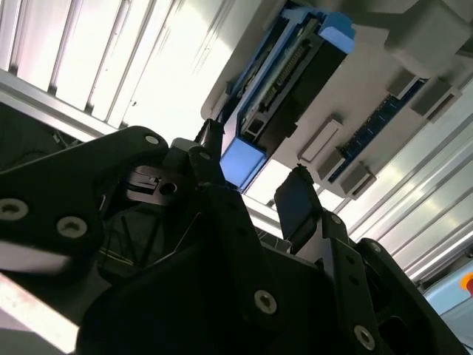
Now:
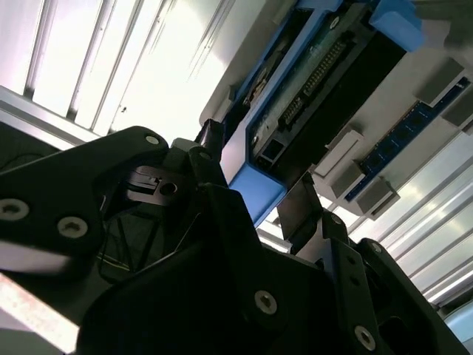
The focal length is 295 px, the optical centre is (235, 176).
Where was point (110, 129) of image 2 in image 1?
[122, 122]
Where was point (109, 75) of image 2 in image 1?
[122, 73]
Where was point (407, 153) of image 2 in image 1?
[383, 140]
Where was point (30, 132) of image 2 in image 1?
[53, 124]
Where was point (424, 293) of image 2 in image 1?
[406, 271]
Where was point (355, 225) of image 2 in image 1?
[341, 207]
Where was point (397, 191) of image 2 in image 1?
[377, 174]
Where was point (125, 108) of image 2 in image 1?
[135, 102]
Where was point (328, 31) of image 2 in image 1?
[297, 38]
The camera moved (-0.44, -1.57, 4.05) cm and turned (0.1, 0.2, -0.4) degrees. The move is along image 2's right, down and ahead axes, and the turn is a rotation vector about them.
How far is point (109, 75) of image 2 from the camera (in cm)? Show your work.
In image 1: (122, 73)
Lens distortion: small
With the camera's turn undone = (122, 73) rotated by (-0.1, -0.2, 0.4) degrees = (122, 73)
Disparity in x = 122 − 109 = 13 px
Pixels from centre = 122 − 235 = -113 px
Depth = (focal length × move right − pixels from centre × move ahead) / disparity = (295 × (-0.44) − (-113) × 4.05) / 13 = (-129.8 − (-457.65)) / 13 = 327.85 / 13 = 25.2 cm
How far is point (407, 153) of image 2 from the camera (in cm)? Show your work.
In image 1: (383, 140)
Lens distortion: small
With the camera's turn undone = (383, 140) rotated by (-0.1, -0.2, 0.4) degrees = (382, 142)
Disparity in x = 382 − 407 = -25 px
Pixels from centre = 382 − 235 = 147 px
Depth = (focal length × move right − pixels from centre × move ahead) / disparity = (295 × (-0.44) − 147 × 4.05) / (-25) = (-129.8 − 595.35) / (-25) = -725.15 / (-25) = 29.0 cm
